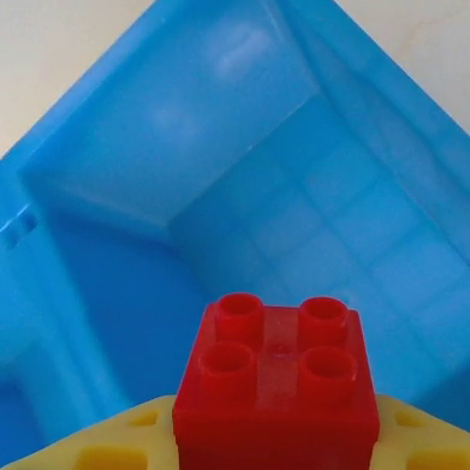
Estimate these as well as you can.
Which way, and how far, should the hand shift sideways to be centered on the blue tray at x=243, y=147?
Roughly 1.7 centimeters left.
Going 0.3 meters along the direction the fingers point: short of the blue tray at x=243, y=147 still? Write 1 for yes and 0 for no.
0
